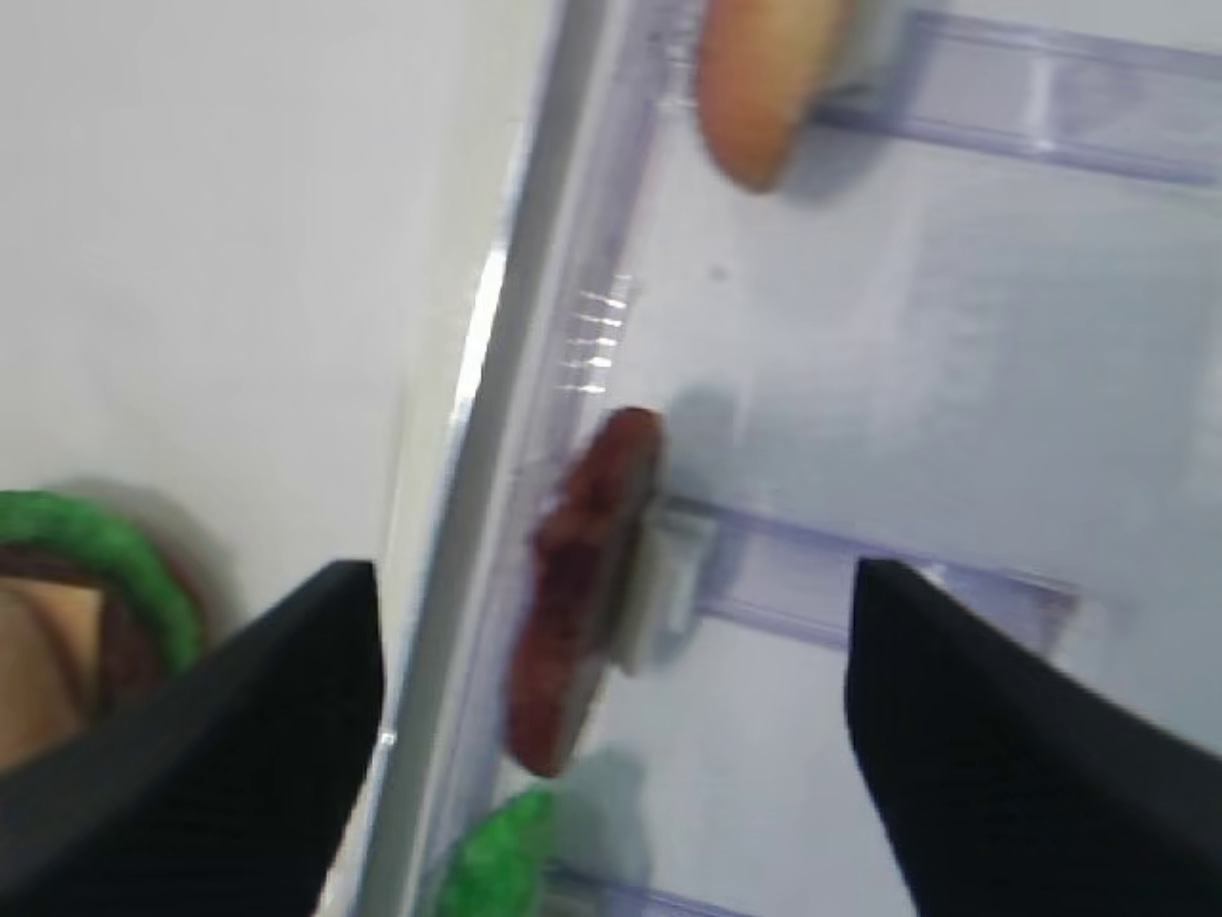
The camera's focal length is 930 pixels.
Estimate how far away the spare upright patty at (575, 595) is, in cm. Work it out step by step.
True size ~ 8.6 cm
Endpoints: (533, 774), (620, 410)
Size in the image = sqrt((620 - 533)**2 + (774 - 410)**2) = 374 px
Distance = focal length * true size / size in the image = 930 * 8.6 / 374 = 21.4 cm
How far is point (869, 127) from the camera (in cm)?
26.2
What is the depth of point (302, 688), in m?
0.095
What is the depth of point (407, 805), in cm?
31.3
